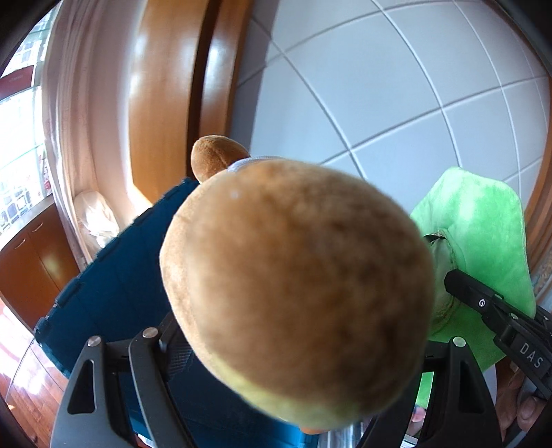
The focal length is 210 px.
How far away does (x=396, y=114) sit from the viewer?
0.687 meters

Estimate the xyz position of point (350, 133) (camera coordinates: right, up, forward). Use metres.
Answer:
(0.296, 0.400, 0.744)

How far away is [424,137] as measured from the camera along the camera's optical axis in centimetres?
76.6

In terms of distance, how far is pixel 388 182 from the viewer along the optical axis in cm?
91.3

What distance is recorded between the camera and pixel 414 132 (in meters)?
0.746

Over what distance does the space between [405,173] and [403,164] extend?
5.4 centimetres

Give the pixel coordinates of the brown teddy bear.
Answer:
(296, 286)

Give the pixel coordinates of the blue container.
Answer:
(114,296)

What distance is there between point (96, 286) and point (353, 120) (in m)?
0.970

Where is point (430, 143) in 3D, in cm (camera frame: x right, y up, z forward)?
(78.0, 45.9, 79.0)

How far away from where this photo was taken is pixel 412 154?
822mm

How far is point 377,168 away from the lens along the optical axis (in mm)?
848

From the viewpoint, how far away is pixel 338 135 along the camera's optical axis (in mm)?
747

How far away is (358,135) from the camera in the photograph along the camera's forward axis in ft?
2.459
